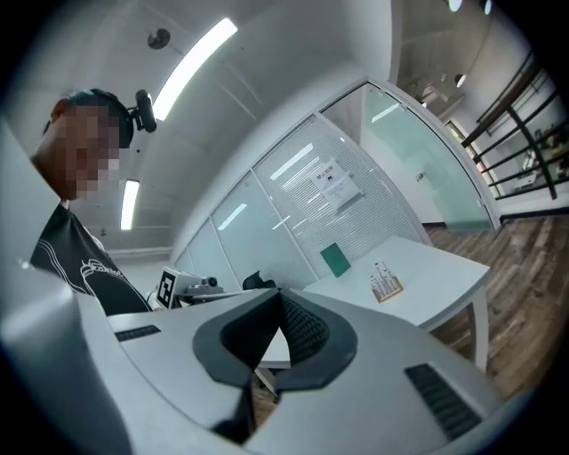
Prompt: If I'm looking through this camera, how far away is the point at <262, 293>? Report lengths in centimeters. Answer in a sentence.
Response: Seen from the camera, the point at <262, 293> lies at a depth of 9.8 cm.

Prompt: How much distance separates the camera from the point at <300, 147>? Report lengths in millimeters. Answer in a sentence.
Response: The point at <300, 147> sits 1468 mm from the camera.

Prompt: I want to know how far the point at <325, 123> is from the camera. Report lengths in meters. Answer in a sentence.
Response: The point at <325, 123> sits 1.331 m from the camera.

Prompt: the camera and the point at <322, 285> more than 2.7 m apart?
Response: No.

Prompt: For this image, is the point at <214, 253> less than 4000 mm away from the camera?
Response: Yes.

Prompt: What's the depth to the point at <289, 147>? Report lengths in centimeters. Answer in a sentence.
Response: The camera is separated from the point at <289, 147> by 153.7 cm.

